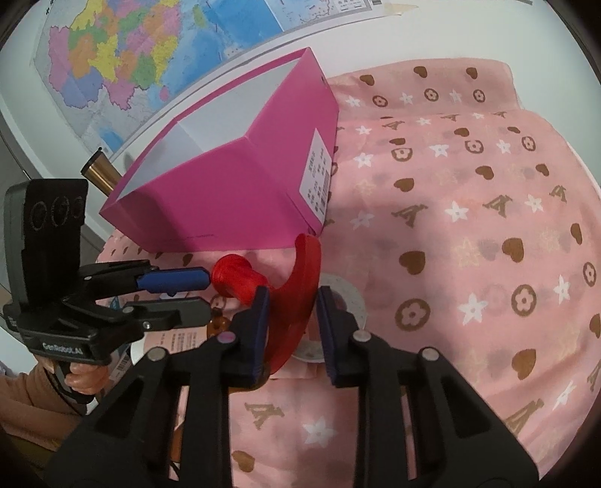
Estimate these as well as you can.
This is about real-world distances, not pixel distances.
Q: If I drew a straight line from the point at 436,67 to the point at 120,258, how long would it be?
A: 627 millimeters.
Q: How much distance separates the camera from the point at 120,258?
A: 369 millimeters.
Q: how far away is the point at 133,286 from the point at 289,44
A: 364 millimeters.
Q: For the log: distance between the point at 151,356 and the point at 218,300?
A: 135 millimeters.
Q: What's the z-distance of the point at 218,300 from the camera?
A: 194 millimeters.
